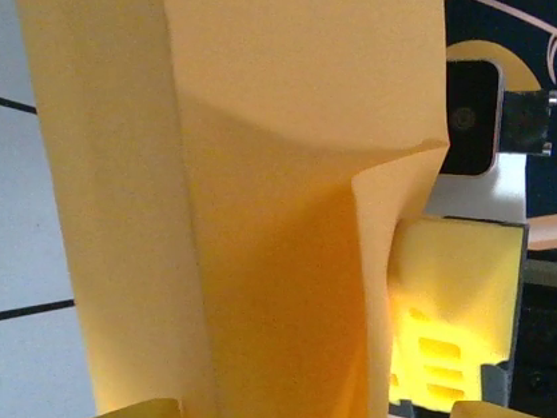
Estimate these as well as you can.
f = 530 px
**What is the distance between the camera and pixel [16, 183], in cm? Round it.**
Depth: 26 centimeters.

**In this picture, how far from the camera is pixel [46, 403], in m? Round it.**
It's about 0.25 meters away.

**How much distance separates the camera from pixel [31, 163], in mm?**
The depth is 270 millimeters.

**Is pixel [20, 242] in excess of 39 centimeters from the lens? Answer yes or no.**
no

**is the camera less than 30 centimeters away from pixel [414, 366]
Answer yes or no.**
yes

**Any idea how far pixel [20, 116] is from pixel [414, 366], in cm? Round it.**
Estimated: 23 centimeters.

